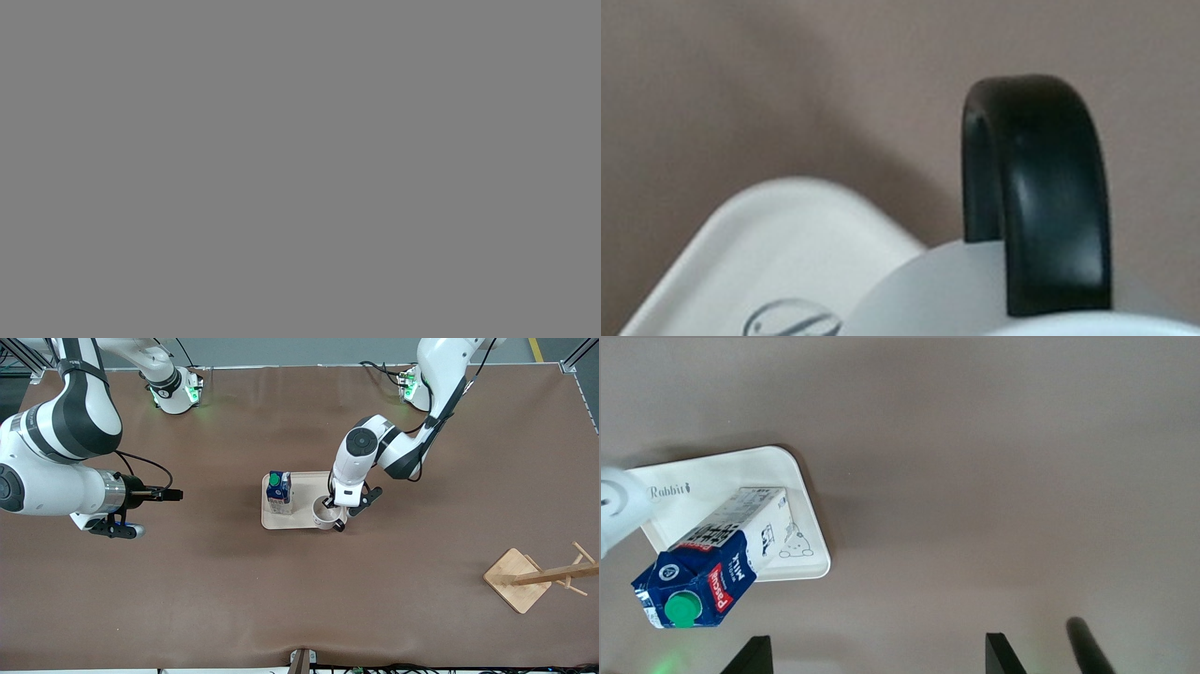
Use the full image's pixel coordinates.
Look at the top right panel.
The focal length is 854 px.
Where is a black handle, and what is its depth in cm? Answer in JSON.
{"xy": [1036, 190], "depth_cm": 12.7}
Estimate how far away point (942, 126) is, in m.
0.259
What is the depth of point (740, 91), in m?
0.253
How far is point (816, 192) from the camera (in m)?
0.252
